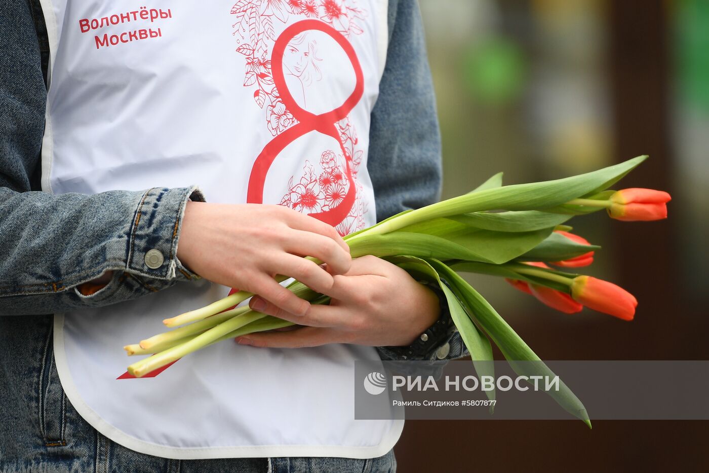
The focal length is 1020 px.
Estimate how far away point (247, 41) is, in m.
0.878
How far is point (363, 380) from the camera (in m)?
0.901
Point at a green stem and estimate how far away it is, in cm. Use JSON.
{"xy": [192, 344], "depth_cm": 77.7}
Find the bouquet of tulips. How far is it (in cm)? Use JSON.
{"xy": [452, 250], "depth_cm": 88.7}
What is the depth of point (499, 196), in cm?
86.9
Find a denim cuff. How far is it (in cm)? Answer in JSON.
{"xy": [159, 233], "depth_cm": 77.2}
